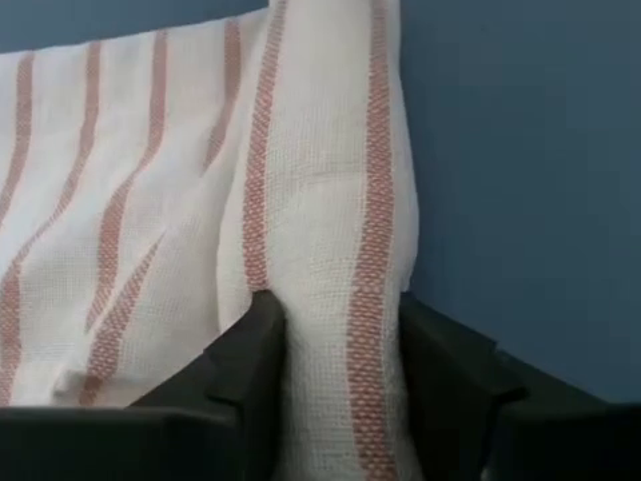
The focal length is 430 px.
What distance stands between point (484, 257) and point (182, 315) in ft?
0.305

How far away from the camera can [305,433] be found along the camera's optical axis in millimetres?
97

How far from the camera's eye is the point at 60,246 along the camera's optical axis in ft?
0.498

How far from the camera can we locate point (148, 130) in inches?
6.65

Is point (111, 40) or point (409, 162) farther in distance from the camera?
point (111, 40)

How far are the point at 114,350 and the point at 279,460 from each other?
0.209ft

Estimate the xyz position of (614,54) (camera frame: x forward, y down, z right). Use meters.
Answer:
(0.145, -0.060, 0.095)

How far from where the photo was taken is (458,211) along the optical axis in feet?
0.444

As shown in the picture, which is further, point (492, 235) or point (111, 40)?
point (111, 40)

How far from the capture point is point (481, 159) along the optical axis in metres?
0.140

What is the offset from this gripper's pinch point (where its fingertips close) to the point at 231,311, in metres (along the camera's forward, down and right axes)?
(0.008, -0.001, -0.027)

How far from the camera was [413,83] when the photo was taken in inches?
6.12

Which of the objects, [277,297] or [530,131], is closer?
[277,297]

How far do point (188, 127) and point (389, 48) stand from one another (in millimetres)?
80

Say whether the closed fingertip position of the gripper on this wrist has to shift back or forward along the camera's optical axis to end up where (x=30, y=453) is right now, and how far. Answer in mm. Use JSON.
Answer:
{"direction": "back", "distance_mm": 75}

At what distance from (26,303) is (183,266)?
0.063m

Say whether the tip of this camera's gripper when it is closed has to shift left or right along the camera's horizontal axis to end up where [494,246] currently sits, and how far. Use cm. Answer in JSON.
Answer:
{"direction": "right", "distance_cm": 4.8}

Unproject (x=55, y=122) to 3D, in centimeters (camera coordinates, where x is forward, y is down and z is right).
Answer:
(17.8, -5.1, -11.4)

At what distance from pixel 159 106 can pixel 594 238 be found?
159 millimetres

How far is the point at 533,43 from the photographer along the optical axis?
0.153 meters

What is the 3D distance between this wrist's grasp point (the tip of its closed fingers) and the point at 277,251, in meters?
0.024

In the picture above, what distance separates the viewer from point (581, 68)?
146 mm

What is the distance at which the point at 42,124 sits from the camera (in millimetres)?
178

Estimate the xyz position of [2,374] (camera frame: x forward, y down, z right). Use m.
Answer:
(0.142, 0.047, -0.111)

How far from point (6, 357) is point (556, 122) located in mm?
201
